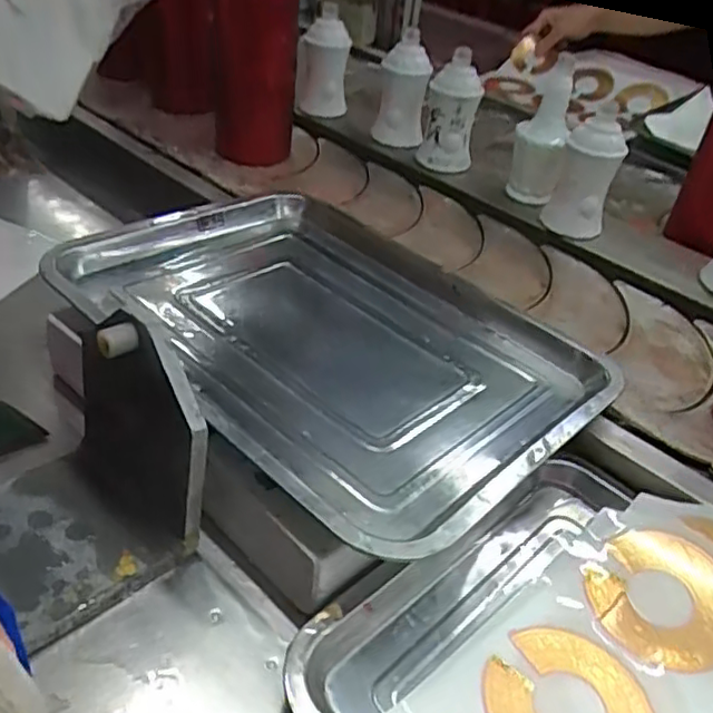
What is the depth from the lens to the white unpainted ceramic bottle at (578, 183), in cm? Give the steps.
Edges: (607, 112), (565, 237)
True size across the line of sight ≈ 12.6 cm
Size in the image = √((607 − 565)² + (237 − 112)²) = 132 px
Focal length ≈ 700 px
Depth = focal length × true size / size in the image = 700 × 12.6 / 132 = 66.8 cm
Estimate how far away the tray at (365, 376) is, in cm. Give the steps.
Edges: (46, 251), (502, 498)
True size across the line of sight ≈ 35.7 cm
Size in the image = √((502 − 46)² + (498 − 251)²) = 519 px
Depth = focal length × true size / size in the image = 700 × 35.7 / 519 = 48.2 cm
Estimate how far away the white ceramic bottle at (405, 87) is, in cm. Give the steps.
Edges: (412, 26), (394, 147)
True size across the line of sight ≈ 13.7 cm
Size in the image = √((412 − 394)² + (147 − 26)²) = 122 px
Depth = focal length × true size / size in the image = 700 × 13.7 / 122 = 78.6 cm
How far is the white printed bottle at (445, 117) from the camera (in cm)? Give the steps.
Edges: (465, 46), (440, 173)
True size across the line of sight ≈ 13.7 cm
Size in the image = √((465 − 440)² + (173 − 46)²) = 129 px
Depth = focal length × true size / size in the image = 700 × 13.7 / 129 = 74.3 cm
